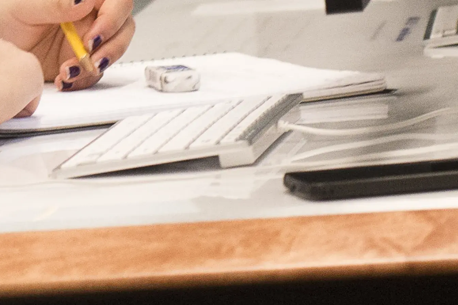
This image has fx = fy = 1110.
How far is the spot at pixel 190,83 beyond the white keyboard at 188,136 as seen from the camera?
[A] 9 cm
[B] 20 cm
B
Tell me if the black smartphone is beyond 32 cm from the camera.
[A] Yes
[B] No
A
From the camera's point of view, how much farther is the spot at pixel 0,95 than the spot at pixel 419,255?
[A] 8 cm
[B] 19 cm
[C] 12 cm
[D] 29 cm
D
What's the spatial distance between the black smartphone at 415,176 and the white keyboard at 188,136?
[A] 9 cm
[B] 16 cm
B
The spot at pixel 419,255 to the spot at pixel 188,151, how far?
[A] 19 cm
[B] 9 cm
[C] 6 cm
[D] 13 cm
A
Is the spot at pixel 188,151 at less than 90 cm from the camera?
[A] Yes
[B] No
A
